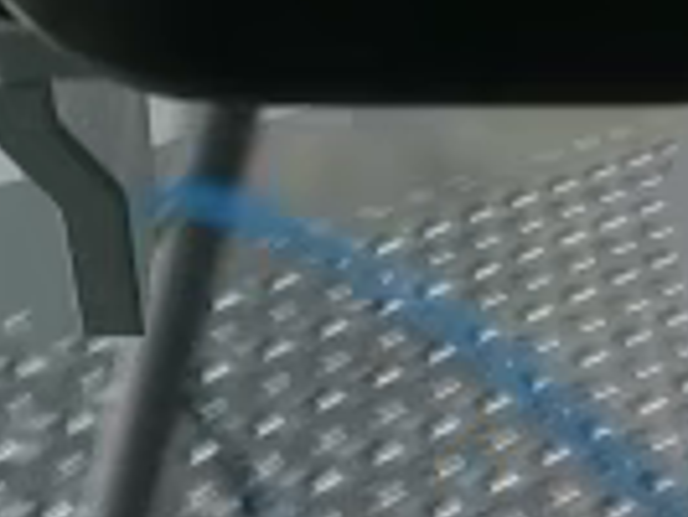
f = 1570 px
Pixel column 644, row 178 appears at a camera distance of 50.1 centimeters.
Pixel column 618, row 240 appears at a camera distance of 46.9 centimeters.
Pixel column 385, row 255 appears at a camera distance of 42.9 centimeters.
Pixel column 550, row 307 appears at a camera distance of 43.1 centimeters.
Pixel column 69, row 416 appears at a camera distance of 34.6 centimeters.
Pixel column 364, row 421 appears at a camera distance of 37.2 centimeters.
